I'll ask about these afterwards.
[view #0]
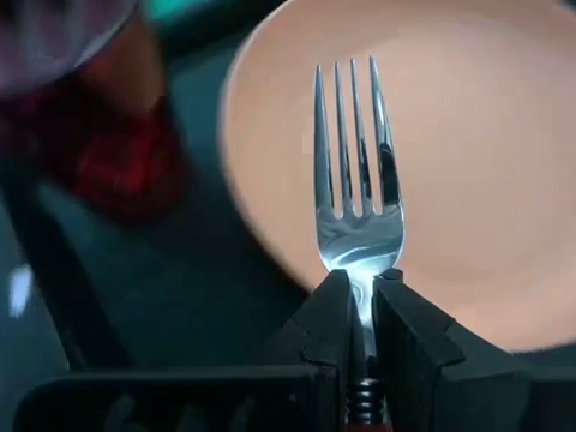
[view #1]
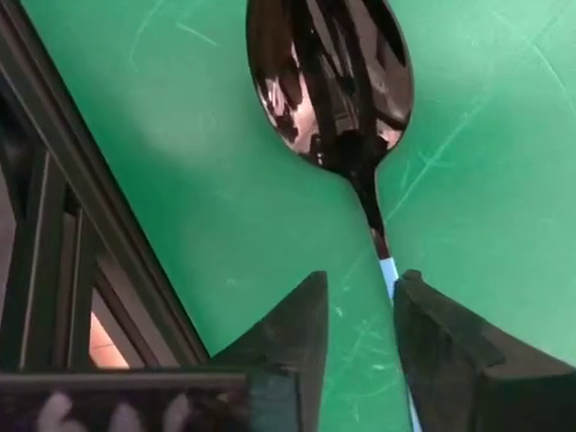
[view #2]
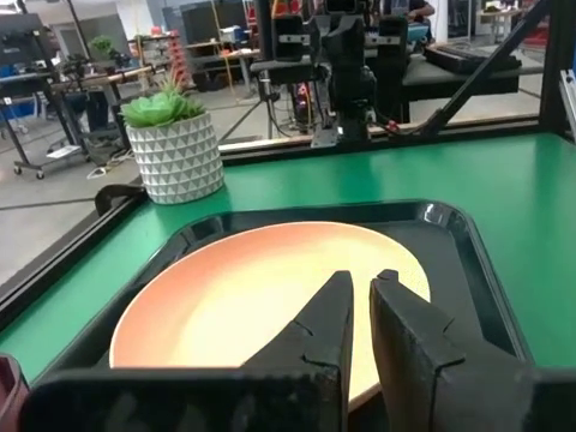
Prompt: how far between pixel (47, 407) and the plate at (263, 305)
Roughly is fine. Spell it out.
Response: Thirty-six centimetres.

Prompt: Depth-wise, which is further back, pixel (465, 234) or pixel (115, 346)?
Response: Pixel (465, 234).

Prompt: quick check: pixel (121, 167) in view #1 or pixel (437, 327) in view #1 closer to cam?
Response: Pixel (437, 327) in view #1.

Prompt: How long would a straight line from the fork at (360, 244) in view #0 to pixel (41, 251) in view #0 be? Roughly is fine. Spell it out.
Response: Nineteen centimetres.

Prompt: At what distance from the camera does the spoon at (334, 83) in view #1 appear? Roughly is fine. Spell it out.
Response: Fourteen centimetres.

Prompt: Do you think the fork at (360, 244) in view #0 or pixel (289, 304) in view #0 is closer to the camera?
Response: The fork at (360, 244) in view #0.

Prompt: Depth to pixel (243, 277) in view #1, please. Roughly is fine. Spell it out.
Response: Nineteen centimetres.

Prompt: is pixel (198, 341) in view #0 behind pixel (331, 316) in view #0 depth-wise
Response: Yes.

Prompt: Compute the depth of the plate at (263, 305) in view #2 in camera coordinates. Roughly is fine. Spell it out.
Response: Thirty-nine centimetres.

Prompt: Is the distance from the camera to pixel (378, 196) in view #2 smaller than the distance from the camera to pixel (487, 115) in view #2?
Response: Yes.

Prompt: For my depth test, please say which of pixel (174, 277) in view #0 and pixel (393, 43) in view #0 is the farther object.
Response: Pixel (393, 43) in view #0.

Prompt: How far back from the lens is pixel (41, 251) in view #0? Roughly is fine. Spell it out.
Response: Twenty-two centimetres.

